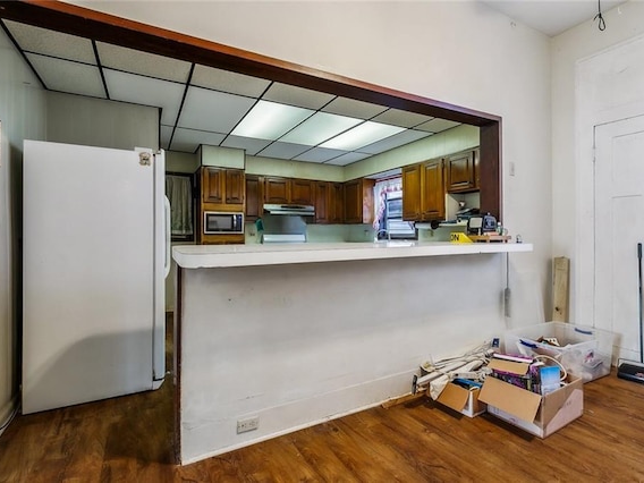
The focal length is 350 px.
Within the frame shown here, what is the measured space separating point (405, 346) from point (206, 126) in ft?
10.8

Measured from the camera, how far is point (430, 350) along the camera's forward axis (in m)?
2.61

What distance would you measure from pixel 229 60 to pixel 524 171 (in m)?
2.67

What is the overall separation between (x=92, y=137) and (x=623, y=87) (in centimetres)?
472

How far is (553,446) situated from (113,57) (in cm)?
377

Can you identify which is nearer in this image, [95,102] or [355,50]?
[355,50]

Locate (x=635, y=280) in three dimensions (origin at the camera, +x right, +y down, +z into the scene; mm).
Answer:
(2575, 322, 2881)

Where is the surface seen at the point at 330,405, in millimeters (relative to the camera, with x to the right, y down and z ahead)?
(53, 1024, 2172)

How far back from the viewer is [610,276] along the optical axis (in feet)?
9.95

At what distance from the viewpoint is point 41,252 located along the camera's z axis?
2246 mm

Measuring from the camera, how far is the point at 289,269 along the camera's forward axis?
81.1 inches

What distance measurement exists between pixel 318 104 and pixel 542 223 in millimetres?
2430

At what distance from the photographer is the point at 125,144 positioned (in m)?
3.40

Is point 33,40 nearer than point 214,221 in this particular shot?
Yes

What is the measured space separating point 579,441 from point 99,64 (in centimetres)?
404

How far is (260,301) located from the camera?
77.5 inches

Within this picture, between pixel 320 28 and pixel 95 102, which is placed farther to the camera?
pixel 95 102

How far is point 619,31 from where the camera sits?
9.66 ft

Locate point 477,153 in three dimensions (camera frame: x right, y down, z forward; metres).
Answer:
(1.68, -0.94, 3.76)

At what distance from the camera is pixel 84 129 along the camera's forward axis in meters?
3.25

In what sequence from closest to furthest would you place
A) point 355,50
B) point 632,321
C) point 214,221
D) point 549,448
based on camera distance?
point 549,448 < point 355,50 < point 632,321 < point 214,221

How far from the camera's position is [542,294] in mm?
3316

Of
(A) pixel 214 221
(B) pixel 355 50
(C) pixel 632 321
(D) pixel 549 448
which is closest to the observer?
(D) pixel 549 448
